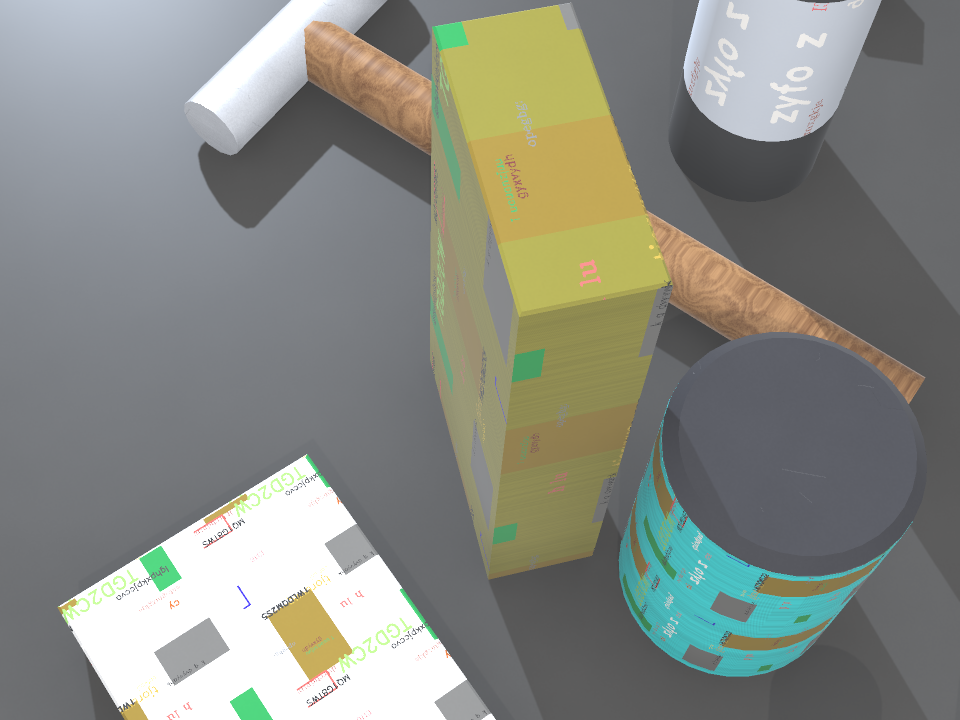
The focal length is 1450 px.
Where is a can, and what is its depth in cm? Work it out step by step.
Pixel: (768, 501)
Edges: (662, 420), (861, 584)
Span in pixels = √((861 - 662)² + (584 - 420)²) = 258 px
Actual span ≈ 7.2 cm
Distance = focal length · actual span / span in pixels = 1450 · 7.2 / 258 = 40.5 cm
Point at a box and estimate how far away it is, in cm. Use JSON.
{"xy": [535, 282], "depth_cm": 33.5}
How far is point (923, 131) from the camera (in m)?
0.589
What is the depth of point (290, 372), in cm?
52.9
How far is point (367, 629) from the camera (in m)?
0.447
